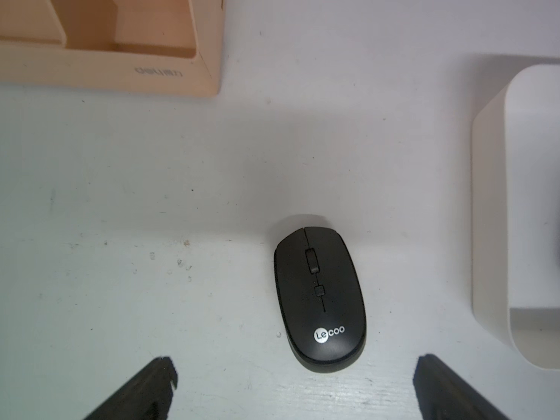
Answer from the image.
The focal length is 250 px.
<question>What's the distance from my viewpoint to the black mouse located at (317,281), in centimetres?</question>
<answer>It's roughly 17.5 cm from the lens.</answer>
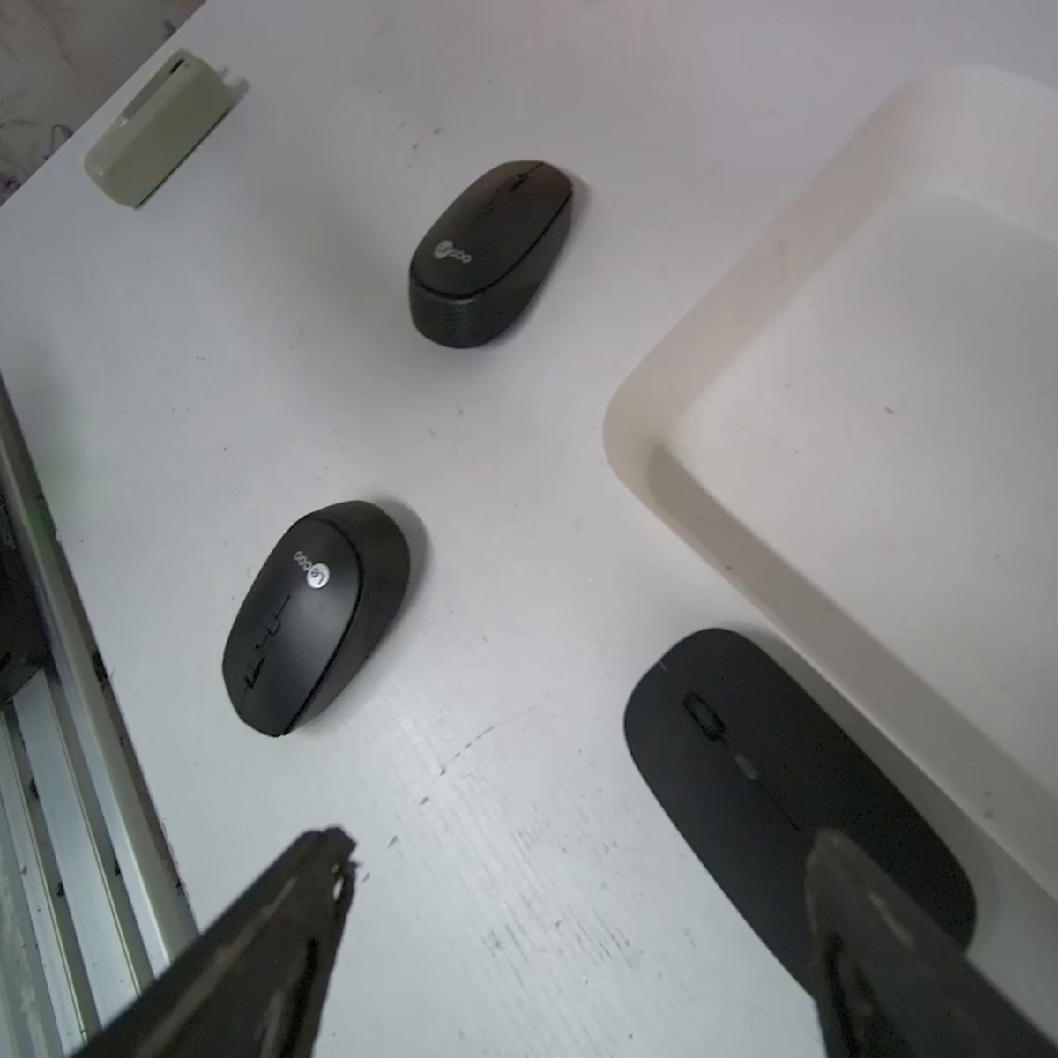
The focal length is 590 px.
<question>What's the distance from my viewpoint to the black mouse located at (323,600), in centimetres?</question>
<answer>It's roughly 23.5 cm from the lens.</answer>
